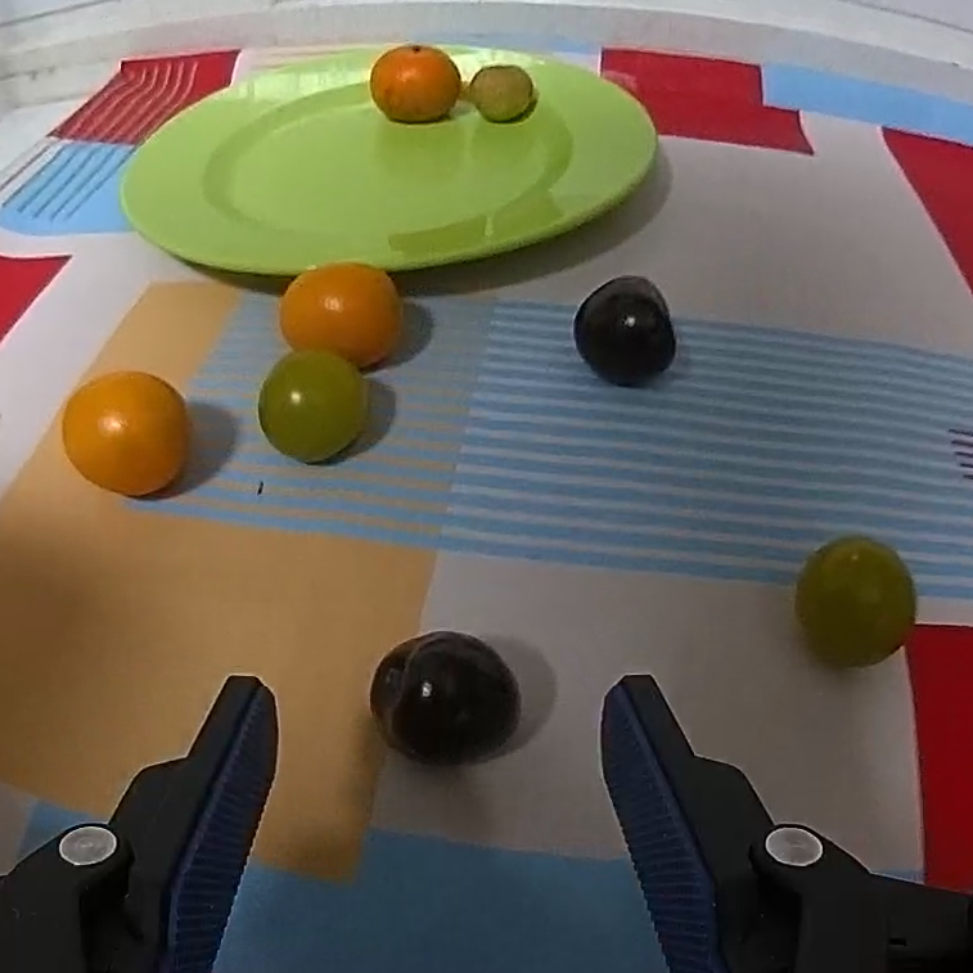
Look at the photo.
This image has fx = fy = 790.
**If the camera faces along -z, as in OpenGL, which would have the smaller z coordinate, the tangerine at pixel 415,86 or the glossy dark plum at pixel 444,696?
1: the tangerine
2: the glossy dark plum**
1

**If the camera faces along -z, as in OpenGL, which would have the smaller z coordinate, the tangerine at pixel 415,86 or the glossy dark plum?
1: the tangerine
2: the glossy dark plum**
1

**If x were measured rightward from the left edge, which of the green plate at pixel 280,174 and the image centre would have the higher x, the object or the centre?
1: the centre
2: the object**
1

